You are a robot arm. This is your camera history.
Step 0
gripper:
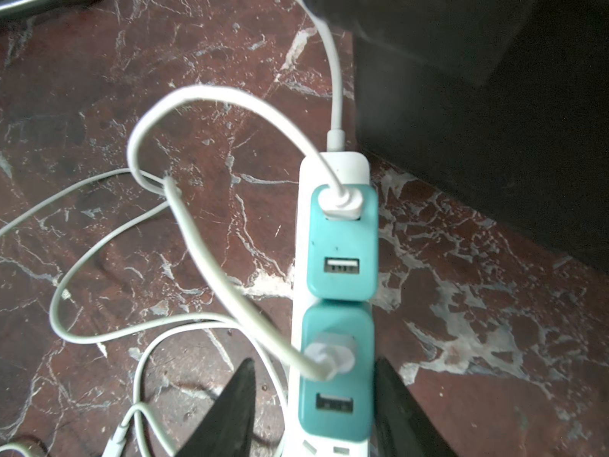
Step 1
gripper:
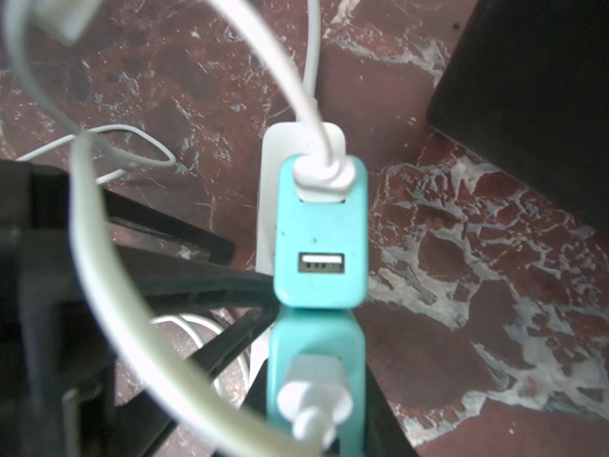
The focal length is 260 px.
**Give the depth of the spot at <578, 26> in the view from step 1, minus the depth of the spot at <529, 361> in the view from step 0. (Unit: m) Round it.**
-0.08 metres

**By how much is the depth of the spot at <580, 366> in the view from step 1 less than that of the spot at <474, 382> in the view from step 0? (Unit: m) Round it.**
0.02 metres

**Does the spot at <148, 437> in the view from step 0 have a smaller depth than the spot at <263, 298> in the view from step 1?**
No

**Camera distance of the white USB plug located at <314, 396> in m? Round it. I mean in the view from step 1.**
0.05 metres

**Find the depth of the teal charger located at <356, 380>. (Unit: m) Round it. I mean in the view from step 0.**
0.09 metres

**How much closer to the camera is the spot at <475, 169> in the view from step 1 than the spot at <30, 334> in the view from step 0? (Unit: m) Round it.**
0.06 metres

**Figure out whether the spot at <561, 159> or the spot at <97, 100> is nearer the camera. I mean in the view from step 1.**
The spot at <561, 159>

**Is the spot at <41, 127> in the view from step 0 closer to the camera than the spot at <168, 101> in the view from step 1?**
No

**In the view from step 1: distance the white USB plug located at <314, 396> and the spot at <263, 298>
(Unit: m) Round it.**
0.05 metres

